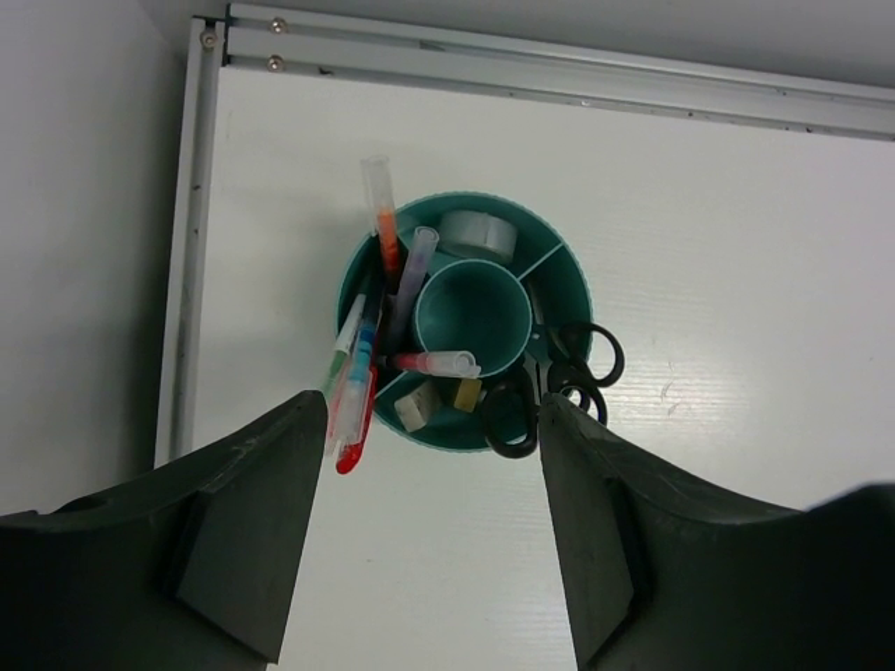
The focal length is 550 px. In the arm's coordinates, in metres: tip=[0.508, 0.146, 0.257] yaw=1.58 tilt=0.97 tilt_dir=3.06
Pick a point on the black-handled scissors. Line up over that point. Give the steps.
Black-handled scissors: pixel (551, 366)
Where the gripper would land: (405, 395)
Error right in the image ≈ 0.080 m
Error up in the image ≈ 0.016 m
Image right, in the arm's axes = (cos(yaw), sin(yaw)) = (cos(1.58), sin(1.58)) = (-0.009, 1.000)
Image up, in the arm's axes = (-sin(yaw), cos(yaw)) = (-1.000, -0.009)
Move = error right × image right + error up × image up = 0.080 × (-0.009, 1.000) + 0.016 × (-1.000, -0.009) = (-0.017, 0.080) m
Goal = tip + move = (0.508, 0.146) + (-0.017, 0.080) = (0.491, 0.226) m
Distance to move = √((-0.017)² + 0.080²) = 0.082 m
Lined up before moving (within 0.02 m)? 0.082 ≥ 0.02, so no
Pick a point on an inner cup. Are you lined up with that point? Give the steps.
Inner cup: pixel (495, 329)
Where the gripper would land: (405, 395)
Error right in the image ≈ 0.052 m
Error up in the image ≈ 0.040 m
Image right, in the arm's axes = (cos(yaw), sin(yaw)) = (cos(1.58), sin(1.58)) = (-0.009, 1.000)
Image up, in the arm's axes = (-sin(yaw), cos(yaw)) = (-1.000, -0.009)
Move = error right × image right + error up × image up = 0.052 × (-0.009, 1.000) + 0.040 × (-1.000, -0.009) = (-0.040, 0.052) m
Goal = tip + move = (0.508, 0.146) + (-0.040, 0.052) = (0.468, 0.198) m
Distance to move = √((-0.040)² + 0.052²) = 0.066 m
Lined up (within 0.02 m)? 0.066 ≥ 0.02, so no
